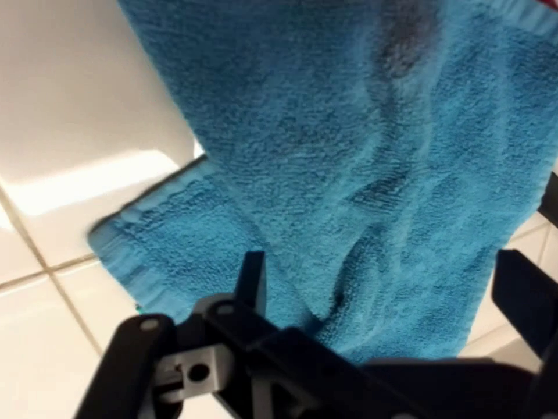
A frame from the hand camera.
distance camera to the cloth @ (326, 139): 183 mm
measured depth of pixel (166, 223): 191 mm
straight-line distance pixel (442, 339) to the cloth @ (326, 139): 207 mm
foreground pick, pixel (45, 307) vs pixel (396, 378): pixel (396, 378)
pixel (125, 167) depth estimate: 180 mm
